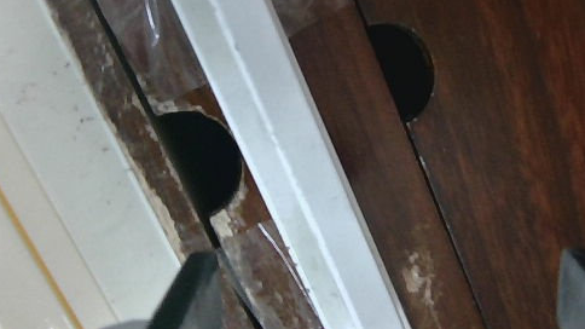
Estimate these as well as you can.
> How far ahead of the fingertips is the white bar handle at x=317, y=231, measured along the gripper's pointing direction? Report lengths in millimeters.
11 millimeters
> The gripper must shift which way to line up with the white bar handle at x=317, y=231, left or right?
left
